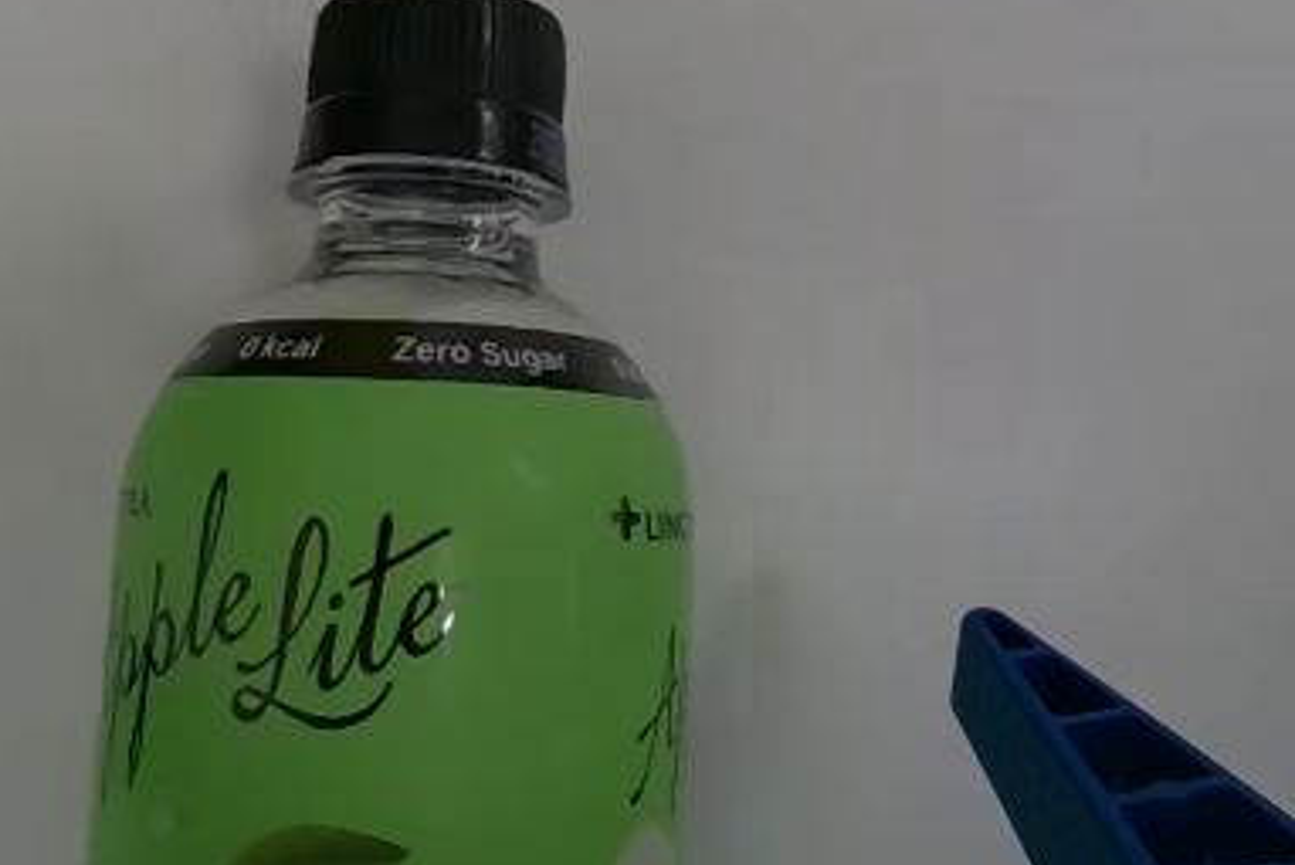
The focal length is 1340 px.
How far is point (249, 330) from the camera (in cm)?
13.5
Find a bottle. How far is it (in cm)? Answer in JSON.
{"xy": [377, 788], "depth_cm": 11.6}
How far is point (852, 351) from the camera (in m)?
0.182
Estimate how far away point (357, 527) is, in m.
0.119
